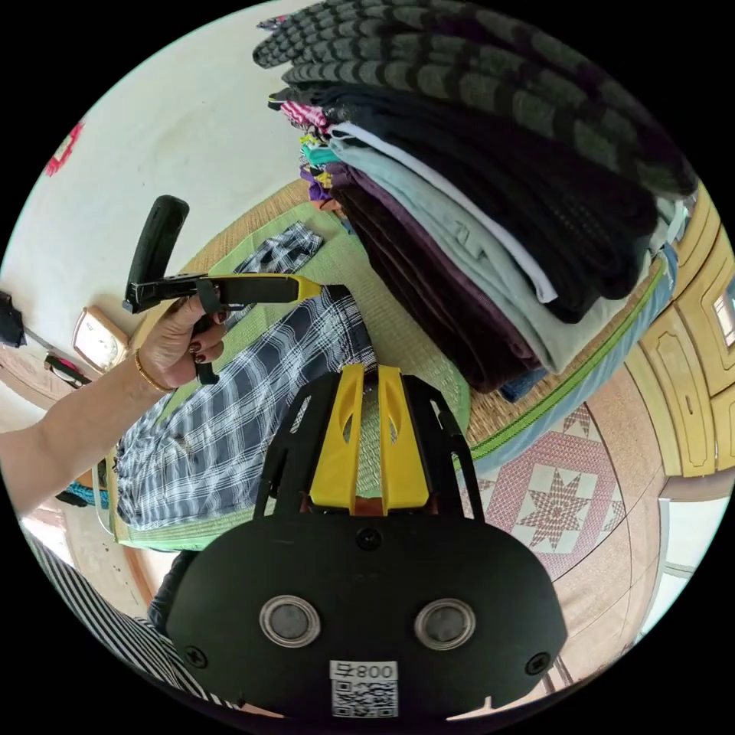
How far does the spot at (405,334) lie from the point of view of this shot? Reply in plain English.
From the viewpoint of this photo, the spot at (405,334) is 20.9 cm away.
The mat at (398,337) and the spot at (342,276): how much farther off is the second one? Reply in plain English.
The offset in depth of the spot at (342,276) relative to the mat at (398,337) is 5.5 cm.
